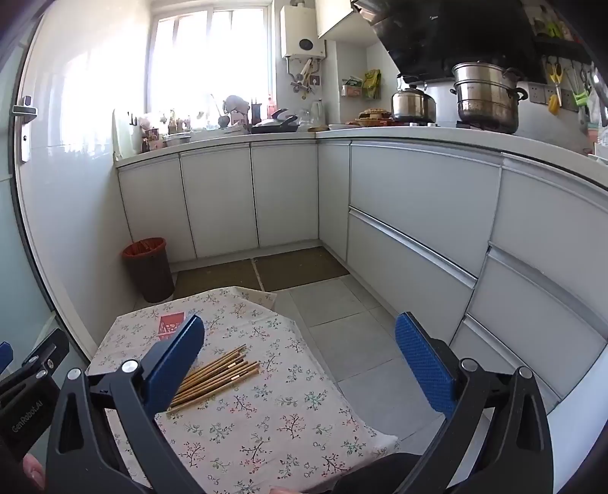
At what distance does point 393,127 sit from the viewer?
0.664 metres

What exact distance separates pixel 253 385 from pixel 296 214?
1153 millimetres

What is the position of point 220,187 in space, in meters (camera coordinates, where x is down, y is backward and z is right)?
(-0.363, -1.242, -0.448)

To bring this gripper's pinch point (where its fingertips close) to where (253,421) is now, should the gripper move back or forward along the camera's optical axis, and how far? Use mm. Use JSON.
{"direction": "forward", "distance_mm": 229}

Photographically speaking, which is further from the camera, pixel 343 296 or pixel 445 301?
pixel 343 296

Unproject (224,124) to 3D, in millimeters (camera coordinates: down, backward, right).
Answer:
(-1000, -1580, -594)

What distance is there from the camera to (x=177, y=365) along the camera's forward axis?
0.257 feet

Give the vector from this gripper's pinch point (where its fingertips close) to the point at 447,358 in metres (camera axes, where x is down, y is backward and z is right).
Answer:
(0.005, 0.059, 0.056)

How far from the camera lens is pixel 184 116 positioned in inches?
58.00

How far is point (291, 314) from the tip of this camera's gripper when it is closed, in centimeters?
94.6

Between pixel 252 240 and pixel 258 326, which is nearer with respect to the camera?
pixel 258 326

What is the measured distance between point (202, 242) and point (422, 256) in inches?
46.70

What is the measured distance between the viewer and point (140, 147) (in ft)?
4.225

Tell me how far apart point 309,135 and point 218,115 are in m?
0.870

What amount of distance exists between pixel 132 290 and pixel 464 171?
5.114ft

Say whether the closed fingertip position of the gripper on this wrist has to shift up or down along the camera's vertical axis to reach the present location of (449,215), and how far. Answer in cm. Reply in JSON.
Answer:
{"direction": "up", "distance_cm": 13.7}

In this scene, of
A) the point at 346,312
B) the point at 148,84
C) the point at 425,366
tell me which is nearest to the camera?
the point at 425,366

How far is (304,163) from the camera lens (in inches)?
52.67

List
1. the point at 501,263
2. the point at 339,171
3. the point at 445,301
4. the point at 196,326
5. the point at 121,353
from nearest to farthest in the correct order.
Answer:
the point at 196,326
the point at 501,263
the point at 121,353
the point at 445,301
the point at 339,171

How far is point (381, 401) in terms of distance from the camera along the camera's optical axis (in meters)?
0.609

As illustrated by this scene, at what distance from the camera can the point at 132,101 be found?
1059 mm

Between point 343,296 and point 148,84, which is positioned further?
point 148,84

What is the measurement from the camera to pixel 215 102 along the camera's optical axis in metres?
1.516

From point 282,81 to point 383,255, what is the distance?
1585 mm

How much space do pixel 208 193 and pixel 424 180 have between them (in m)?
1.094

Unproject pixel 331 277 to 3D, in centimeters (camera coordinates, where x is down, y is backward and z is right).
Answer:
(14.7, -130.1, 17.4)

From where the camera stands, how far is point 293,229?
59.14 inches
